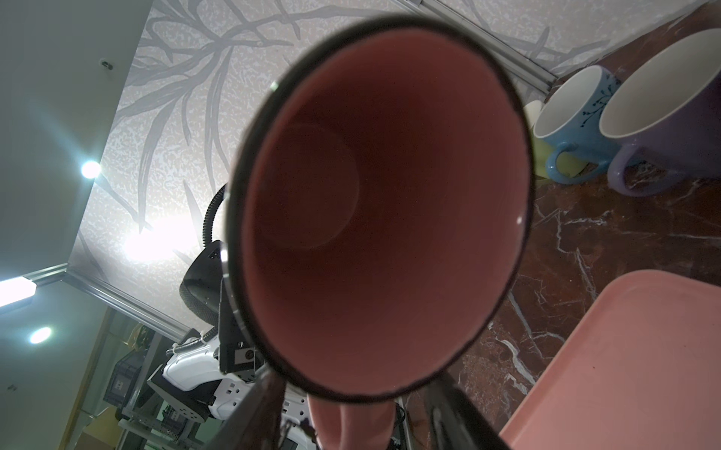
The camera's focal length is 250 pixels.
**If air were blown at the blue mug at [567, 124] from the photo's middle outward, which way would the blue mug at [567, 124] be pushed, right or left?**
right

**Does a leftward nudge carry the pink tray at [627, 389] toward the centre or away from the centre of the image?**
toward the centre

